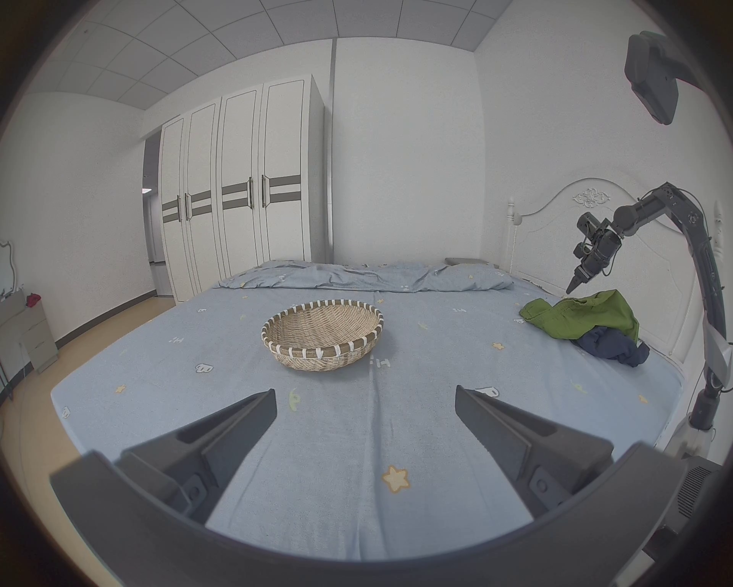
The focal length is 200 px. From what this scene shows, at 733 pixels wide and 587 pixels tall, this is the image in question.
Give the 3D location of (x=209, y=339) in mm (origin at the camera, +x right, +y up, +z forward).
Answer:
(-452, -132, 472)

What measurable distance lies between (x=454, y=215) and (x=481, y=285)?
117.4 centimetres

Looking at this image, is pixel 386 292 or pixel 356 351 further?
pixel 386 292

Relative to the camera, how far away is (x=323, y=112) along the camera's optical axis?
143.6cm

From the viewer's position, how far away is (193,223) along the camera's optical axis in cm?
130.2

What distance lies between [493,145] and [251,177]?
6.911 feet

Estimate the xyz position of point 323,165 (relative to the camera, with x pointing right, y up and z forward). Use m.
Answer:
(-0.398, 1.186, 1.613)

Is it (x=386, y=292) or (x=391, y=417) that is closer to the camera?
(x=391, y=417)

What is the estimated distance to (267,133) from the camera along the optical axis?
110.9 cm

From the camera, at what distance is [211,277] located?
4.806 feet

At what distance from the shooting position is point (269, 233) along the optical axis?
1357 mm

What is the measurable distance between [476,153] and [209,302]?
96.84 inches

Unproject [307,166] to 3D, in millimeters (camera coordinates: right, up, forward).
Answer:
(-412, 892, 1212)

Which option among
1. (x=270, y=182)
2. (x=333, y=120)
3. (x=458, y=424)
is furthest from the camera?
(x=333, y=120)

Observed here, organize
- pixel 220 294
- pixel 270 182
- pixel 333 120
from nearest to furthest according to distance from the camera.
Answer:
pixel 220 294 → pixel 270 182 → pixel 333 120

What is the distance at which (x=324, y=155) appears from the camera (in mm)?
1591

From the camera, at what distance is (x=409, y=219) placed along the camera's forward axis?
1820 millimetres

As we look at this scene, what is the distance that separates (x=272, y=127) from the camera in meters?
1.09

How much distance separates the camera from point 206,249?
137.9 centimetres

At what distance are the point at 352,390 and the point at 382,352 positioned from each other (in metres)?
0.14

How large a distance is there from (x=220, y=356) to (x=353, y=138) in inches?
78.76

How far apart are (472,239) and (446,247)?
30.8cm

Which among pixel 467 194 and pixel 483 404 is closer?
pixel 483 404
